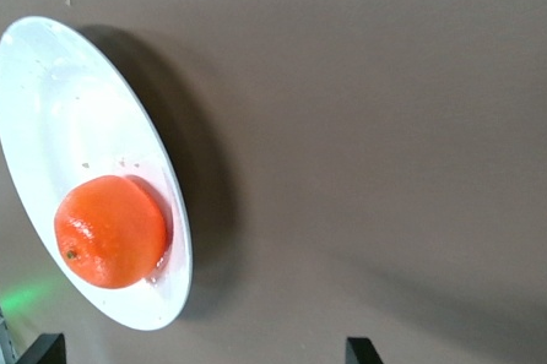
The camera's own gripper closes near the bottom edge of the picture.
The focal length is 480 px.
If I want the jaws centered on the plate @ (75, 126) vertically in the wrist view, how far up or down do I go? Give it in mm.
Up: 73 millimetres.
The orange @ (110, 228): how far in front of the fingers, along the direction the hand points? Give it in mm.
123 millimetres.
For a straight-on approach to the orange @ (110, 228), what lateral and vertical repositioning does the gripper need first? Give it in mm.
Left: 66 millimetres; up: 13 millimetres.
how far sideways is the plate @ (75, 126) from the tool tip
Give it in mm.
Left: 111 millimetres.
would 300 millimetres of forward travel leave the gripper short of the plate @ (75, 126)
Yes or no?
No.
